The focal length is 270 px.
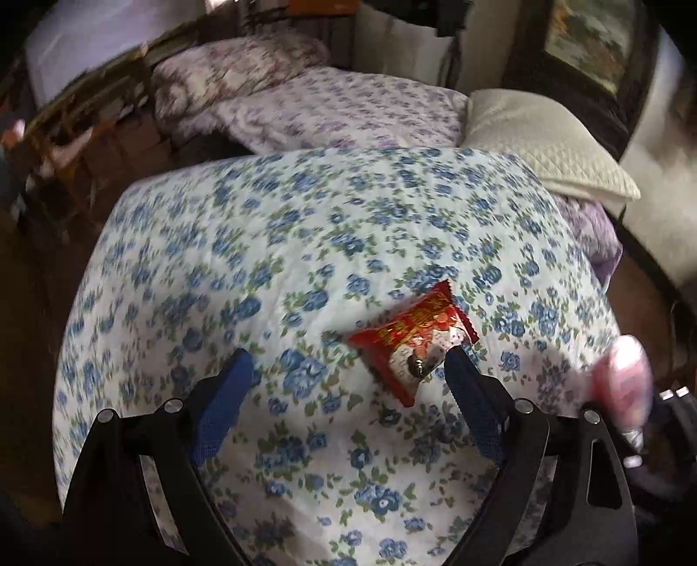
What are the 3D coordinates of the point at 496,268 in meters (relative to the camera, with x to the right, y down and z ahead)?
(0.107, -0.008, 0.174)

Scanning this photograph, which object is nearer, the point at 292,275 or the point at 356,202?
the point at 292,275

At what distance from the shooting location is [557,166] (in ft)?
1.125

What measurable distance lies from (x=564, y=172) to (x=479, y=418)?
19.30 inches

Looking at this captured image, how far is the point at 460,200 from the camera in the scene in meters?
0.213

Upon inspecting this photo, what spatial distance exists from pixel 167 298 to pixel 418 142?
606 mm

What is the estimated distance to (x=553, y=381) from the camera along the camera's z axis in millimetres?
127

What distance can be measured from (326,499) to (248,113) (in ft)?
3.010

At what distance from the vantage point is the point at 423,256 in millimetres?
178

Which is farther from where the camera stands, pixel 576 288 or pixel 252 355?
pixel 576 288

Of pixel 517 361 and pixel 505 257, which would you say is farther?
pixel 505 257

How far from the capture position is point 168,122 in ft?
2.705

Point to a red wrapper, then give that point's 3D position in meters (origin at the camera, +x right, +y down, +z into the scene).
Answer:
(414, 340), at (0.030, 0.028, 0.119)

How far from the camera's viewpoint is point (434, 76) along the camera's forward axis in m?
1.037

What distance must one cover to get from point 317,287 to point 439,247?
0.294ft

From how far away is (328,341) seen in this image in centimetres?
14.5

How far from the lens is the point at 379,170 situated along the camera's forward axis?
229 millimetres

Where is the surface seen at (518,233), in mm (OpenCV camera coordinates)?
(145, -39, 195)
